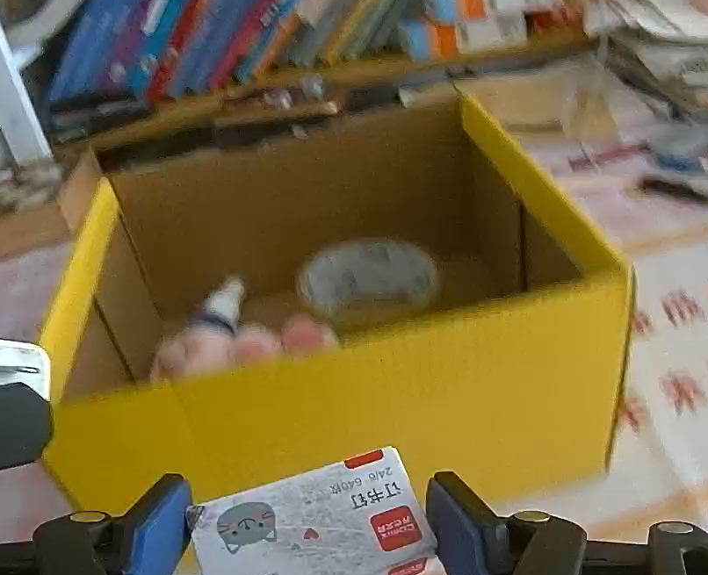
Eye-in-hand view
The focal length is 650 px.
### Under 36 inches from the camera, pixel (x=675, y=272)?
yes

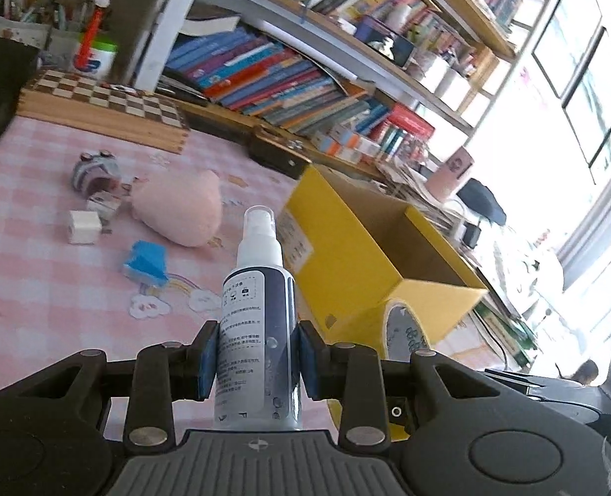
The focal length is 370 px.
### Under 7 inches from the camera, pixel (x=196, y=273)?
no

